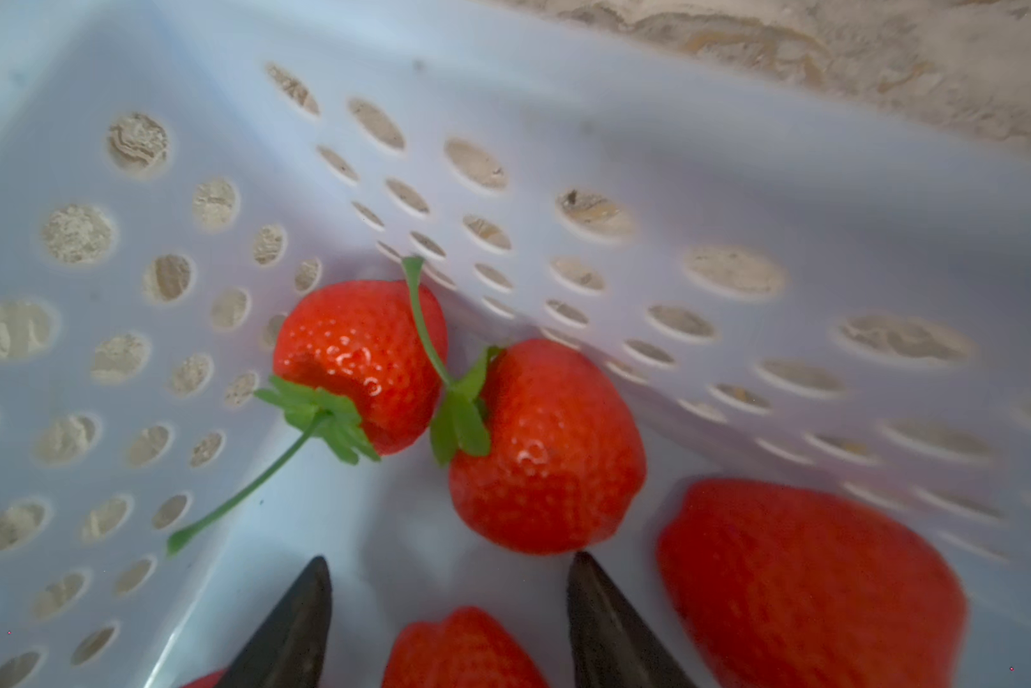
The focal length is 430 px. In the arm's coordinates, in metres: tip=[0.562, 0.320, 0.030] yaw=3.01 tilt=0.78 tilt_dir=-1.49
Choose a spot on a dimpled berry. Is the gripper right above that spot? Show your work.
Dimpled berry: pixel (461, 669)
Going straight down, the gripper lands at: (460, 577)
Offset right in the image ≈ 0.004 m
Offset up in the image ≈ -0.013 m
Image right, in the arm's axes = (cos(yaw), sin(yaw)) = (cos(3.01), sin(3.01)) = (-0.991, 0.131)
Image up, in the arm's axes = (-sin(yaw), cos(yaw)) = (-0.131, -0.991)
Move = offset right × image right + offset up × image up = 0.004 × (-0.991, 0.131) + (-0.013) × (-0.131, -0.991) = (-0.002, 0.013) m
New position = tip + move = (0.562, 0.320) + (-0.002, 0.013) = (0.560, 0.333) m
Length of the move = √((-0.002)² + 0.013²) = 0.013 m
Lined up (within 0.02 m)? 0.013 < 0.02, so yes
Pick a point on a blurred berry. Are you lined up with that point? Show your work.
Blurred berry: pixel (806, 588)
Going straight down, the gripper lands at: (460, 577)
Offset right in the image ≈ 0.059 m
Offset up in the image ≈ 0.006 m (measured in the arm's xy plane; from this camera angle, the point appears below the landing spot)
Image right, in the arm's axes = (cos(yaw), sin(yaw)) = (cos(3.01), sin(3.01)) = (-0.991, 0.131)
Image up, in the arm's axes = (-sin(yaw), cos(yaw)) = (-0.131, -0.991)
Move = offset right × image right + offset up × image up = 0.059 × (-0.991, 0.131) + 0.006 × (-0.131, -0.991) = (-0.059, 0.002) m
New position = tip + move = (0.562, 0.320) + (-0.059, 0.002) = (0.503, 0.322) m
Length of the move = √((-0.059)² + 0.002²) = 0.059 m
Lined up (within 0.02 m)? 0.059 ≥ 0.02, so no
